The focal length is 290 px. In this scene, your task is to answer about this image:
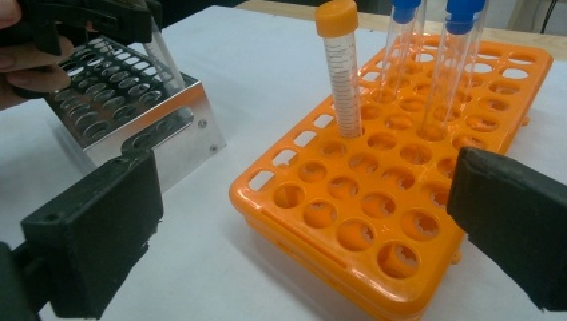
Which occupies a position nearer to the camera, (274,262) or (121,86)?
(274,262)

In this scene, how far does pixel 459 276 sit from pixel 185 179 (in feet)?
0.729

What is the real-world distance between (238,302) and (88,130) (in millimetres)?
167

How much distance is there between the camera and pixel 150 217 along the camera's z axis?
0.081 m

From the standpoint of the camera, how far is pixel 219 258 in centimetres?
20.4

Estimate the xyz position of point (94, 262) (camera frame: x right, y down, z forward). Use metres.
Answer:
(-0.040, 0.022, 0.061)

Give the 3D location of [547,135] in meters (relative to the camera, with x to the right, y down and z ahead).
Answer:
(0.209, -0.019, 0.228)

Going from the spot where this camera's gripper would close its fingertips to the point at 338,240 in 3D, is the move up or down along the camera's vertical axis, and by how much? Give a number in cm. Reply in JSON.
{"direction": "down", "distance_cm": 3.3}

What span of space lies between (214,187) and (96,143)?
0.094 metres

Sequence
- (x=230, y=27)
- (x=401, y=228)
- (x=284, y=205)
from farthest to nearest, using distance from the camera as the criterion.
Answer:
(x=230, y=27) → (x=284, y=205) → (x=401, y=228)

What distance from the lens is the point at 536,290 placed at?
0.061 meters

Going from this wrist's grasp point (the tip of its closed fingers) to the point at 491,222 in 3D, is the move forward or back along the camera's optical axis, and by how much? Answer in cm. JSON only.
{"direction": "back", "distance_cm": 4.3}

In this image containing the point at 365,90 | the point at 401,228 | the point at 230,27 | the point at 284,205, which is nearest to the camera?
the point at 401,228

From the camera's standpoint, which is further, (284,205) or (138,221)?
(284,205)

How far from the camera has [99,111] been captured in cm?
23.3

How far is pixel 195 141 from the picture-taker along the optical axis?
0.863ft

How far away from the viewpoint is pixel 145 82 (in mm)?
257

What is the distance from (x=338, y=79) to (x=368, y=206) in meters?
0.073

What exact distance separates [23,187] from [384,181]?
0.356m

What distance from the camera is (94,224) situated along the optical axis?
61 millimetres

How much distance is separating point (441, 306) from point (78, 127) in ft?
0.901

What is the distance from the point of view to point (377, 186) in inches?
6.47

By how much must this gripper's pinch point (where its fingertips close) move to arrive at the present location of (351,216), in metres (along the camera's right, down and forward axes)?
(0.027, 0.023, 0.042)

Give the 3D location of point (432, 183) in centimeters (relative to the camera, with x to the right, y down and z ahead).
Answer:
(8.2, 1.3, 16.0)

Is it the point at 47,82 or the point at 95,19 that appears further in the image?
the point at 47,82

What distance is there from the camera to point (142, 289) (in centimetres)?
19.7

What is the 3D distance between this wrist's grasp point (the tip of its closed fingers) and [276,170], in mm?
75
